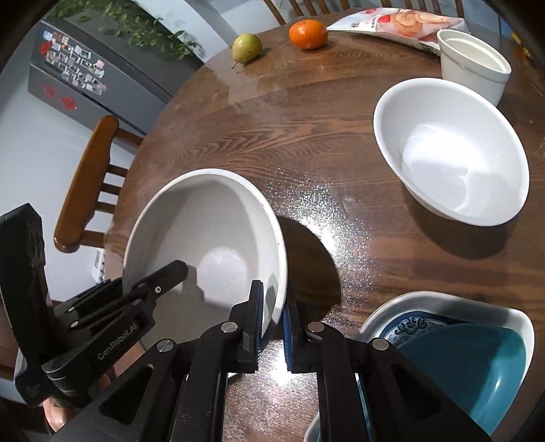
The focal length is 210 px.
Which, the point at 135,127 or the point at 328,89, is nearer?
the point at 328,89

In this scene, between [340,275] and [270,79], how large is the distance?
0.926 feet

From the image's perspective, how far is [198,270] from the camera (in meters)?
0.178

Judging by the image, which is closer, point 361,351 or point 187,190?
point 361,351

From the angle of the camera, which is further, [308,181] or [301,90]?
[301,90]

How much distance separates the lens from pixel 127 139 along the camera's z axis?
0.506 meters

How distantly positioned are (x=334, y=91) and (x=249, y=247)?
0.191m

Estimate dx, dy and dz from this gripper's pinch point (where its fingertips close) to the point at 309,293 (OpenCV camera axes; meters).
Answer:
(0.027, 0.008, 0.017)

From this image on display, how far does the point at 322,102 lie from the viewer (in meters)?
0.190

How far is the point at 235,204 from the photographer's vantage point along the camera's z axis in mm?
145

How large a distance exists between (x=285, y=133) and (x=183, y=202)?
12.3 cm

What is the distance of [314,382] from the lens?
122 mm

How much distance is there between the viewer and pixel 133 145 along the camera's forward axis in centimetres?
53.2

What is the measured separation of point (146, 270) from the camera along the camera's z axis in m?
0.162

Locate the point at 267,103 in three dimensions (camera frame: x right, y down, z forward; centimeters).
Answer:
(-0.4, -16.3, 23.0)

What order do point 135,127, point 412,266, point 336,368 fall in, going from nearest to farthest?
point 336,368 < point 412,266 < point 135,127

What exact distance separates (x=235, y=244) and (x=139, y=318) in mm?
92

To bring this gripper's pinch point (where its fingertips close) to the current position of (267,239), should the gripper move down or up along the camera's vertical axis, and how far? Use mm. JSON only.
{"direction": "up", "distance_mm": 32}

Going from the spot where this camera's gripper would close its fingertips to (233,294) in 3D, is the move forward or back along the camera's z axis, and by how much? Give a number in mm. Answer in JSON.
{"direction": "forward", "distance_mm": 34}

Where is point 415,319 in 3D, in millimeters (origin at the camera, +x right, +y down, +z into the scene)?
(88, 53, 97)

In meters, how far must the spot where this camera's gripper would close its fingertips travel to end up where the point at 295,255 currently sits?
0.040

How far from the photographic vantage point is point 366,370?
6.3 cm

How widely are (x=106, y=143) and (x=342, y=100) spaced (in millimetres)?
638

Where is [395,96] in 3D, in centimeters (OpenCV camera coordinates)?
(8.6, -9.4, 10.4)

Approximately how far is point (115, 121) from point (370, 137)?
2.282ft

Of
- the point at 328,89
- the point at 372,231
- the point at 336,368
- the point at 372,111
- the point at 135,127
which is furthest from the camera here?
the point at 135,127

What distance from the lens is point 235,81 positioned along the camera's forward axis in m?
0.296
